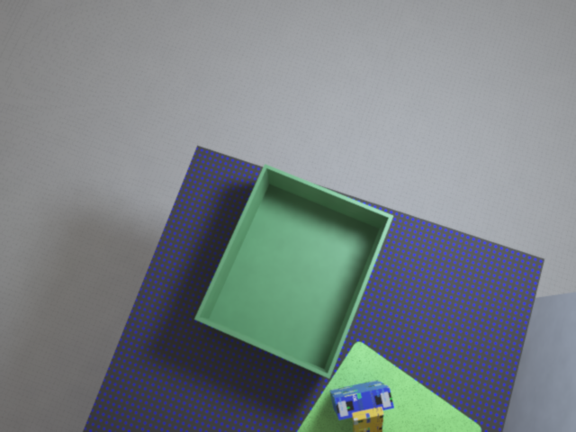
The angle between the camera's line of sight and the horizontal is 78 deg.
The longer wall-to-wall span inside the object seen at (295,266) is 34.3 centimeters.
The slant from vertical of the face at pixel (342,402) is 89 deg.
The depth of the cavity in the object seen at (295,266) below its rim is 12.5 centimeters.
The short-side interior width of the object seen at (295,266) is 28.1 centimeters.
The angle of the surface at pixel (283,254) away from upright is 90 deg.
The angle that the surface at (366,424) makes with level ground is 61 deg.
